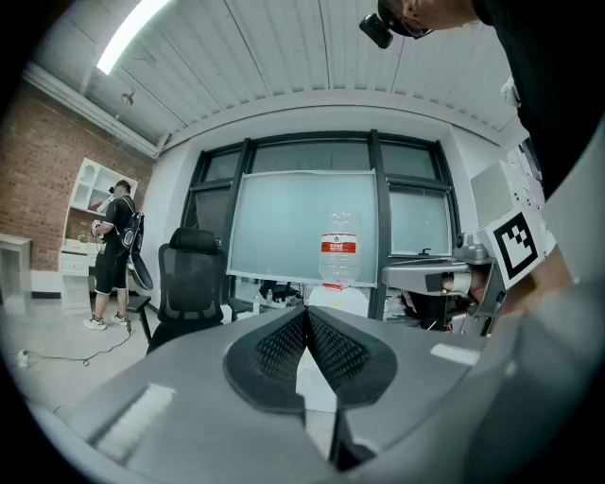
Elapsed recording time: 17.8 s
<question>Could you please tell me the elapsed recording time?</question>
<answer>17.8 s</answer>
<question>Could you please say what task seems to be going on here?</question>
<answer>Someone seems to be operating or demonstrating hand-held grippers in a room, though the exact goal isn't clear.</answer>
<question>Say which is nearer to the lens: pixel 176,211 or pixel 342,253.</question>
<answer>pixel 342,253</answer>
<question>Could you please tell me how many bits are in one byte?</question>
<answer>Eight bits</answer>
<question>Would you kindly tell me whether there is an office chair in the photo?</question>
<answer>Yes, there is a black office chair.</answer>
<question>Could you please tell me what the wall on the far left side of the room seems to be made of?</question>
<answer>Brick</answer>
